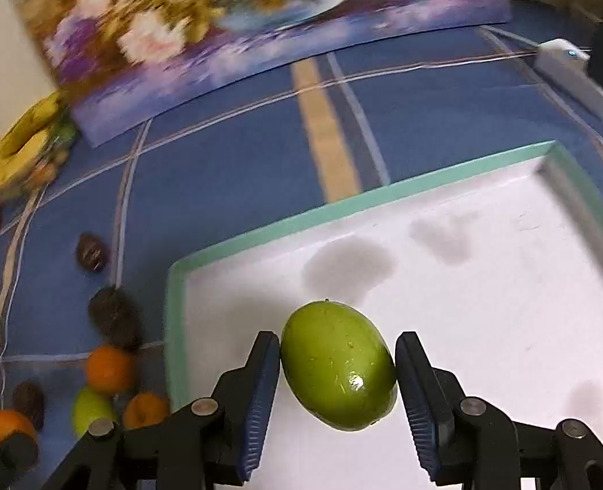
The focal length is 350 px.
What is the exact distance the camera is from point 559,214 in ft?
0.633

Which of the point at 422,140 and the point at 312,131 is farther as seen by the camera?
the point at 312,131

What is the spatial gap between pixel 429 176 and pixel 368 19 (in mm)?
245

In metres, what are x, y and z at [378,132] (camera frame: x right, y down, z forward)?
(0.060, -0.090, 0.265)

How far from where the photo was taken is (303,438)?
17.4 cm

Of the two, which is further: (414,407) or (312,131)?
(312,131)

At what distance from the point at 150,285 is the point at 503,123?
0.313 meters

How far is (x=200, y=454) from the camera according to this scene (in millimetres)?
61

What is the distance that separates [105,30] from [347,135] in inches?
12.21

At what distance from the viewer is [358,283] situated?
21.2 cm

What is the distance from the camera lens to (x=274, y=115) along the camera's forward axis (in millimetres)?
313

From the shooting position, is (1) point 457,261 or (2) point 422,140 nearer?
(1) point 457,261

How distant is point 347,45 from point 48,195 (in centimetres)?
42.9

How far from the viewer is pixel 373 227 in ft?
0.747

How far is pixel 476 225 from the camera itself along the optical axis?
0.208 m

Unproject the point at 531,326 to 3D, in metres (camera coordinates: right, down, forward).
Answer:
(0.131, 0.047, 0.166)

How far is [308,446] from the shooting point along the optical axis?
0.560 ft

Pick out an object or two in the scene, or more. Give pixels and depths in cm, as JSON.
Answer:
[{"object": "green fruit", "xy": [339, 364], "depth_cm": 10.2}, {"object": "tray", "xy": [536, 270], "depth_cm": 18.1}]
